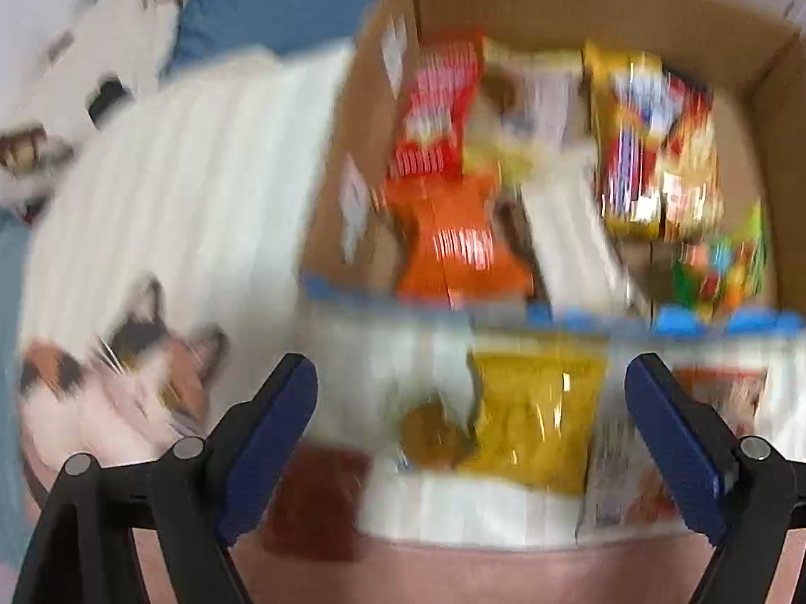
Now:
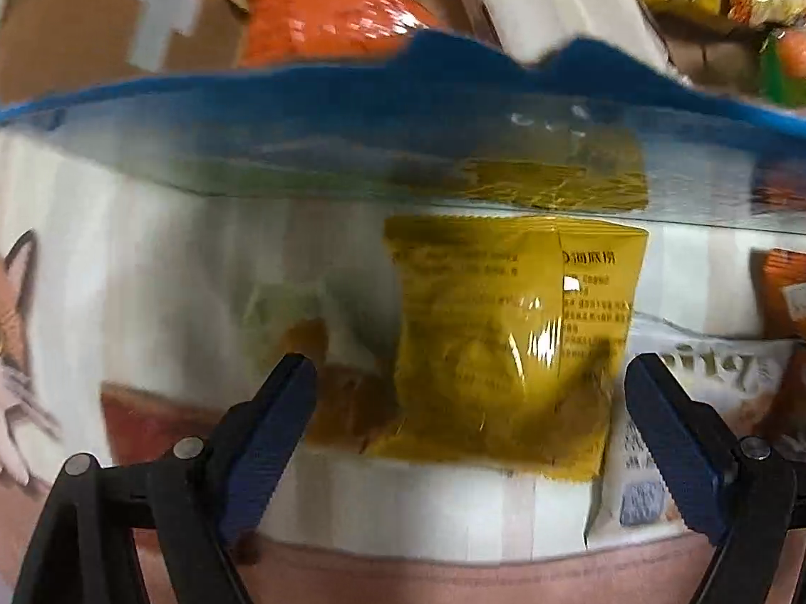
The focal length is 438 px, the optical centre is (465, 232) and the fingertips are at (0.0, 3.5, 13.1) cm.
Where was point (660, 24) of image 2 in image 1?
[625, 242]
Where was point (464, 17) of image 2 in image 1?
[517, 243]
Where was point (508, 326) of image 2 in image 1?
[536, 404]
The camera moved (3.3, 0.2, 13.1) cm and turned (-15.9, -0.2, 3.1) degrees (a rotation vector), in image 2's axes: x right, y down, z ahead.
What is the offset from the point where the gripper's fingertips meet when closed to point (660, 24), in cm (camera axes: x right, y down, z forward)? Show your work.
Match in image 1: (625, 242)
Lens distortion: too large to triangulate
Estimated depth ≈ 14.1 cm
Right of the camera ≈ 7.5 cm
Down from the camera ≈ -7.9 cm
Offset = (right, down, depth) - fingertips = (7.5, -7.9, 14.1) - (0.0, 3.5, 13.1) = (7.5, -11.4, 1.0) cm
Would the fingertips close on that exact spot? no
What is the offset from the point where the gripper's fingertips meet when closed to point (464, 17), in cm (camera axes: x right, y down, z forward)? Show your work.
Match in image 1: (517, 243)
Lens distortion: too large to triangulate
Estimated depth ≈ 14.0 cm
Right of the camera ≈ 0.0 cm
Down from the camera ≈ -7.5 cm
Offset = (right, down, depth) - fingertips = (0.0, -7.5, 14.0) - (0.0, 3.5, 13.1) = (0.0, -11.0, 0.9) cm
Would the fingertips close on that exact spot? no
